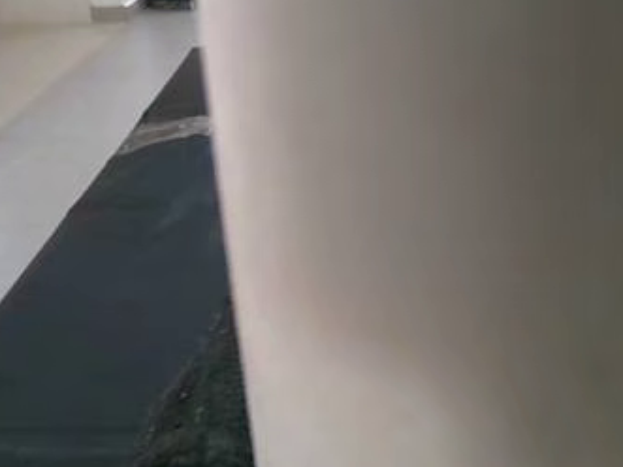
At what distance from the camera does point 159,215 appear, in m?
Its depth is about 0.514 metres.
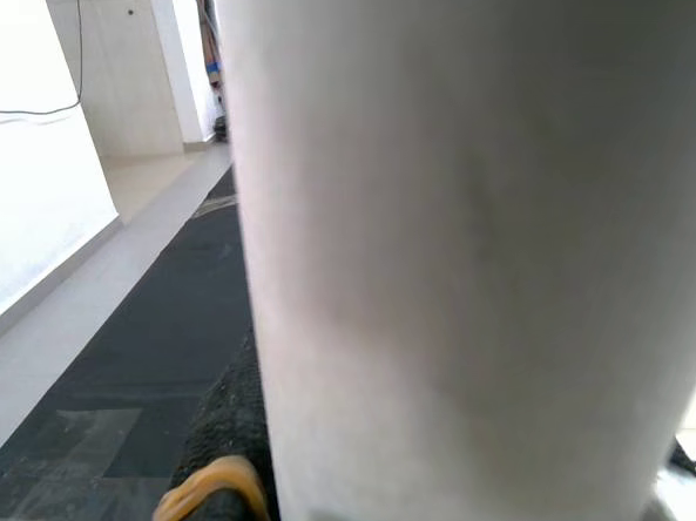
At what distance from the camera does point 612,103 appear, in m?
Its depth is about 0.041 metres.
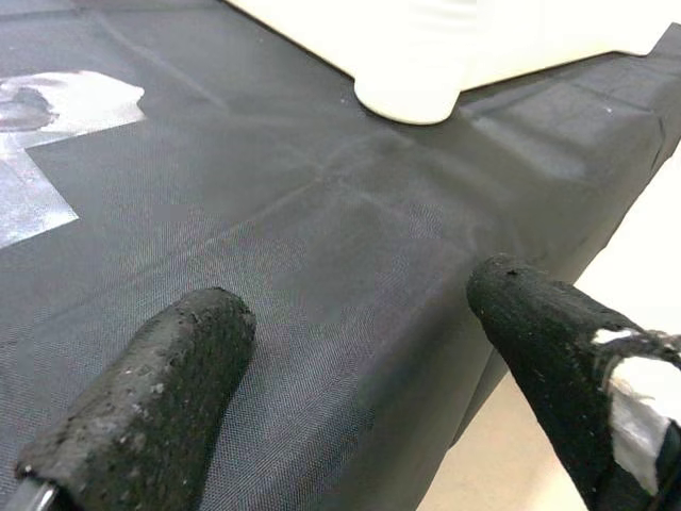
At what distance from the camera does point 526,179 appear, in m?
Its depth is about 0.199 metres.
